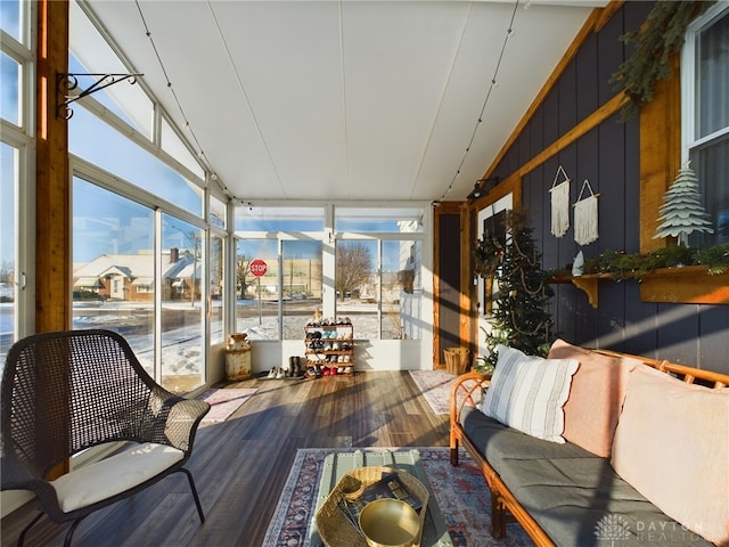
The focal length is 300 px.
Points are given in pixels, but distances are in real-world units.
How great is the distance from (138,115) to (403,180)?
10.6 ft

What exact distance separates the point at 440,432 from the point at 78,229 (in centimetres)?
345

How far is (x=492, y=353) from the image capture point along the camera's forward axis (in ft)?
9.09

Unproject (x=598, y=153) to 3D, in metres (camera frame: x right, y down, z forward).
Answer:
(1.90, -0.98, 2.43)

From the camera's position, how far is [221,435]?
9.16 feet

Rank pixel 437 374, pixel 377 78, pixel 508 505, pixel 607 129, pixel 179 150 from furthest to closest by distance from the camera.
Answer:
pixel 437 374 → pixel 179 150 → pixel 377 78 → pixel 607 129 → pixel 508 505

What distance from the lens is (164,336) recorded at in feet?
10.5

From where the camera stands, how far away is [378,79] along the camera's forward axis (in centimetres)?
296

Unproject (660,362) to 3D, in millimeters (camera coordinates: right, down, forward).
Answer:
(1706, 516, 1729)

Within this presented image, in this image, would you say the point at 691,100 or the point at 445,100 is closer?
the point at 691,100

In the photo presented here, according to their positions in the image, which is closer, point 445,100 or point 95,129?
point 95,129

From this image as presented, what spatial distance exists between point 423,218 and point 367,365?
2653 mm

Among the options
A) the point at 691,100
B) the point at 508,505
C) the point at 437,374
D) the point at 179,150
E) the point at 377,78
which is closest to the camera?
the point at 508,505

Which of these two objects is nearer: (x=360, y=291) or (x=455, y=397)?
(x=455, y=397)

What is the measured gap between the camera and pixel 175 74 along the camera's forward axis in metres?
2.83

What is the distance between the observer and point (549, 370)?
6.15 feet

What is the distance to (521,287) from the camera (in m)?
2.61

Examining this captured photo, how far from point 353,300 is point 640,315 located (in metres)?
3.67

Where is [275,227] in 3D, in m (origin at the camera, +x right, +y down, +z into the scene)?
(-1.52, -0.78, 5.07)

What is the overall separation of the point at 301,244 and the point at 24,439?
3872 mm

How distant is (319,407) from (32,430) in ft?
7.68

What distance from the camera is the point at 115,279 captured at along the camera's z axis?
2596mm

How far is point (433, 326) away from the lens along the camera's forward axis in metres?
5.02
